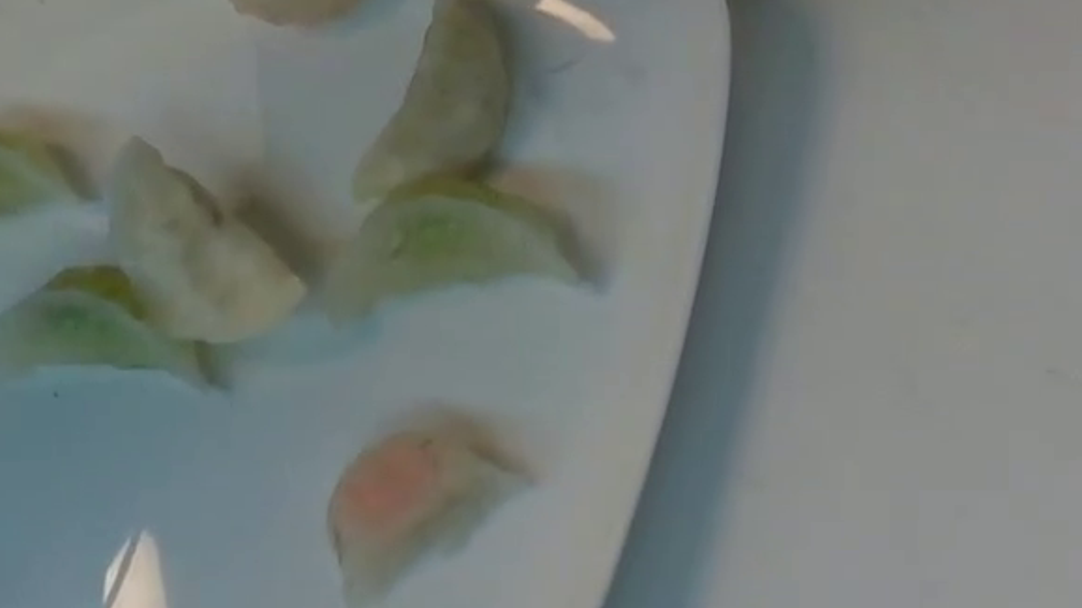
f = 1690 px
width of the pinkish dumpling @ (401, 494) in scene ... 0.029 meters
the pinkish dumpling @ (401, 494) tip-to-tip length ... 0.044 meters
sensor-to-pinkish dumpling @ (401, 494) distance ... 0.386 meters
